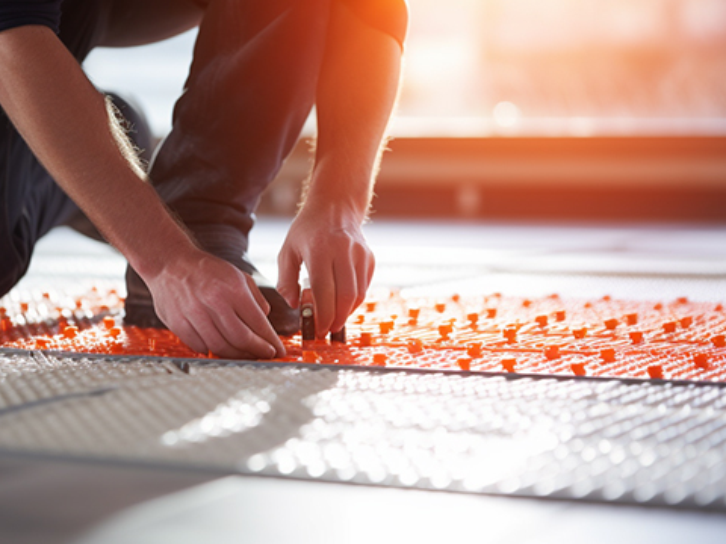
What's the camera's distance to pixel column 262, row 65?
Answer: 1.49 metres
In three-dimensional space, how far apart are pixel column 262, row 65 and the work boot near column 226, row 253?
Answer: 0.19 metres
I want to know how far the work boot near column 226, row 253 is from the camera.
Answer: 1.46 metres
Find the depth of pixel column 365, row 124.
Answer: 1.43 metres
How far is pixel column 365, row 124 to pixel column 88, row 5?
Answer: 0.39 metres
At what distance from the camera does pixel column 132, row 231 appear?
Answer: 1.24 metres
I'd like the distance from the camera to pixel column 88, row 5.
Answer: 1.65 metres
